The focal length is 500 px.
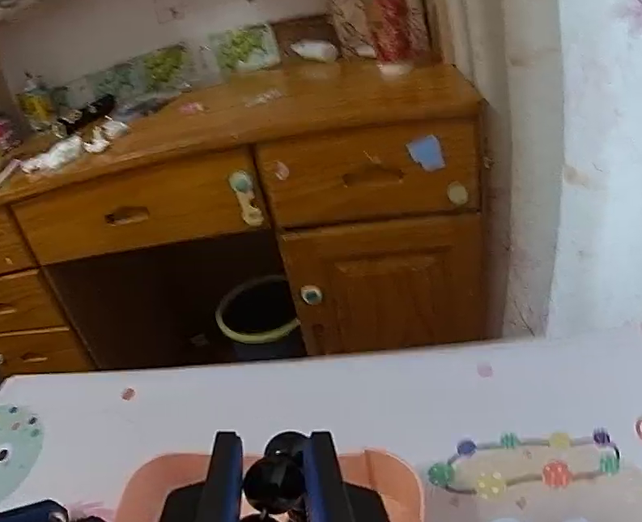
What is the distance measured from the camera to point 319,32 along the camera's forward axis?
3.638ft

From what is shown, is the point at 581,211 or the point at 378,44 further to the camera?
the point at 378,44

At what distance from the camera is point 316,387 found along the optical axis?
1.211ft

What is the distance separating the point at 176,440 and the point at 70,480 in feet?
0.32

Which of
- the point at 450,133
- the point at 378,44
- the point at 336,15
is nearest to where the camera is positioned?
the point at 450,133

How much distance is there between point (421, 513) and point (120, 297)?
1.09 m

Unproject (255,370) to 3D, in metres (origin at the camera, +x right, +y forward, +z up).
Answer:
(-0.053, 0.396, -0.089)

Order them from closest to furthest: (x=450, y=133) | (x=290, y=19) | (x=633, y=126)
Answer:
(x=633, y=126) < (x=450, y=133) < (x=290, y=19)

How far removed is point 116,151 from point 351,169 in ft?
1.32

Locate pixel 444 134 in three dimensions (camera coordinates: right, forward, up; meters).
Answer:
(0.182, 0.701, 0.187)

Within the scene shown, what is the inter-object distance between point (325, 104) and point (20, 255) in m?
0.67

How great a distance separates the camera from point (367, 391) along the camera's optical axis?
1.178 ft

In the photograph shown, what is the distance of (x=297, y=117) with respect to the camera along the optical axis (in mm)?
726

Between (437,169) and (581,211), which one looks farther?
(437,169)

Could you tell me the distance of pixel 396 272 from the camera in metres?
0.84

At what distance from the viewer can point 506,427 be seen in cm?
30.7

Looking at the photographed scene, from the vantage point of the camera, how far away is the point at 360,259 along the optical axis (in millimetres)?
833

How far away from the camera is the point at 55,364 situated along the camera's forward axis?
1.05 metres

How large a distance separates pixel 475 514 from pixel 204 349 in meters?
1.33

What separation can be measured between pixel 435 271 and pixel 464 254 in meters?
0.06

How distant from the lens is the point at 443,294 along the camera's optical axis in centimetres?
86.2

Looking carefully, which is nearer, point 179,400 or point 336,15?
point 179,400

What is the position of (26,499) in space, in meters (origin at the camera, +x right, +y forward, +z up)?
(-0.233, 0.310, -0.186)
